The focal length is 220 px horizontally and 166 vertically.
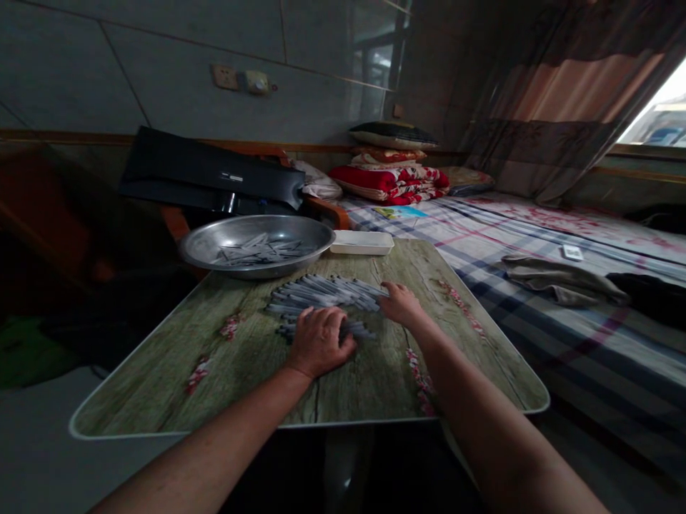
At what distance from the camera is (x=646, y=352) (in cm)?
42.9

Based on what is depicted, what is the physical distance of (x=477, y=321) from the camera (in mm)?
467

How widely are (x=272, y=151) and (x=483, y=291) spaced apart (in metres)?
1.32

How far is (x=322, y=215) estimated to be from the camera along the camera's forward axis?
4.337 feet

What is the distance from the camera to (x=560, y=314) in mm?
532

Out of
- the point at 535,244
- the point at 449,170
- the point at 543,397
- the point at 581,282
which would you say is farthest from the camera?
the point at 449,170

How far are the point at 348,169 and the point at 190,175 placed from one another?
839 mm

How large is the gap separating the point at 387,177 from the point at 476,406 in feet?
4.02

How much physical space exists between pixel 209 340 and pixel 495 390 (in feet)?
1.49

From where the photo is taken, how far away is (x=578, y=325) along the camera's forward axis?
0.50 meters

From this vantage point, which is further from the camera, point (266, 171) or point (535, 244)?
point (266, 171)

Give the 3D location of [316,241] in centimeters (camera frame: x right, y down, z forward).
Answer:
(-7.7, -6.4, 70.8)

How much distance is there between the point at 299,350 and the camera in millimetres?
355

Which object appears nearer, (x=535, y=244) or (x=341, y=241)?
(x=341, y=241)

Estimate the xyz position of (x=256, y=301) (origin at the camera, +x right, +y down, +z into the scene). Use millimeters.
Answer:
(-188, 131, 522)

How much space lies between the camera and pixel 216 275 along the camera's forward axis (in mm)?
599

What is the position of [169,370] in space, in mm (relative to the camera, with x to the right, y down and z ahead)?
(-265, 232, 378)

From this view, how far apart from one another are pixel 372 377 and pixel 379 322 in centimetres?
13.0

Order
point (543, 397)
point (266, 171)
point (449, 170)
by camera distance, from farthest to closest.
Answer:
point (449, 170)
point (266, 171)
point (543, 397)

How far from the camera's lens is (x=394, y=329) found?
44.2cm

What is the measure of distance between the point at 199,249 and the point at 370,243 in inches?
20.10

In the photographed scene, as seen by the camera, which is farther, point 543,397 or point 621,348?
point 621,348

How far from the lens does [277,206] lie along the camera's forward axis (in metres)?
1.09
